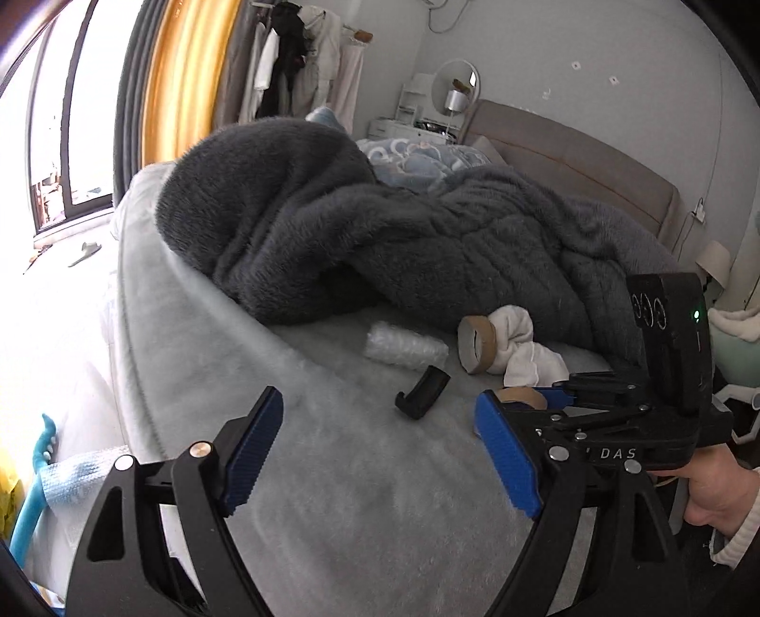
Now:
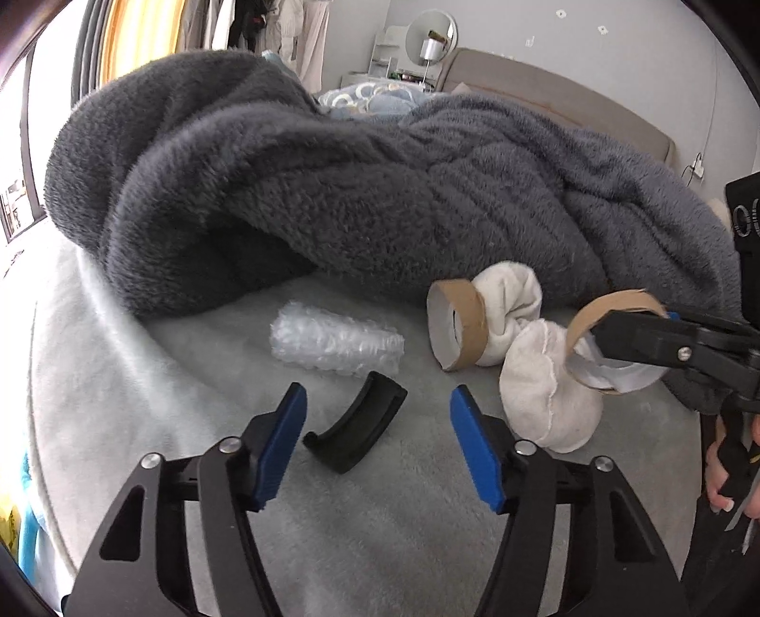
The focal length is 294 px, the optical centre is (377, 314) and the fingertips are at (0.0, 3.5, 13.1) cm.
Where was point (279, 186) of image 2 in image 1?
[384, 250]
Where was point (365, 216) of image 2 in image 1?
[429, 273]
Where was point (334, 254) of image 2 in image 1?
[408, 294]
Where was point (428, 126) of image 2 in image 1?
[460, 199]
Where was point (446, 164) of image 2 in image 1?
[473, 234]
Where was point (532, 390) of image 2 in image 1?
[523, 382]
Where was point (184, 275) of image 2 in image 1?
[309, 296]
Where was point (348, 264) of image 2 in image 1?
[415, 302]
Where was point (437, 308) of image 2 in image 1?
[465, 333]
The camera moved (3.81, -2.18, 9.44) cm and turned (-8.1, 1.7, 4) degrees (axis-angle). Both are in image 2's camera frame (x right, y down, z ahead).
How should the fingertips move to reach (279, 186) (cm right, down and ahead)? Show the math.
Match in image 1: (384, 250)
Lens distortion: too large to triangulate
Depth by eye ≈ 11.6 cm
Right of the camera ≈ -4.4 cm
Down from the camera ≈ -5.7 cm
Offset = (right, down, depth) - fingertips = (-4.4, -5.7, 11.6) - (0.0, 3.5, 13.1) = (-4.4, -9.2, -1.5) cm
Between the fingers? no
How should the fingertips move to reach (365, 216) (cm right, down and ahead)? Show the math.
Match in image 1: (429, 273)
Lens distortion: small
With the camera's turn undone = (429, 273) rotated by (8.1, -1.7, -4) degrees = (417, 226)
Shift in x = 417 - 365 = 52 px
Pixels from centre = 417 - 377 = 40 px
Depth = (focal length * move right - pixels from centre * move ahead) / shift = (294 * 3.81 - 40 * 9.44) / 52 = (1120.14 - 377.6) / 52 = 742.54 / 52 = 14.3 cm
Right of the camera ≈ -0.7 cm
Down from the camera ≈ -5.0 cm
Offset = (right, down, depth) - fingertips = (-0.7, -5.0, 14.3) - (0.0, 3.5, 13.1) = (-0.7, -8.5, 1.2) cm
Between the fingers? no
